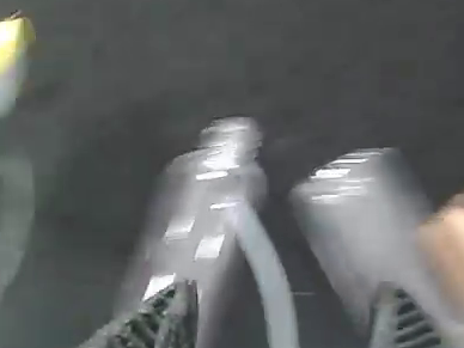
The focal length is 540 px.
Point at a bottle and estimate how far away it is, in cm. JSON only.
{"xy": [188, 243], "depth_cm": 24.3}
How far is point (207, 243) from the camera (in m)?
0.243
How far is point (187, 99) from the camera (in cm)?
26.6
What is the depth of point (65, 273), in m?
0.256
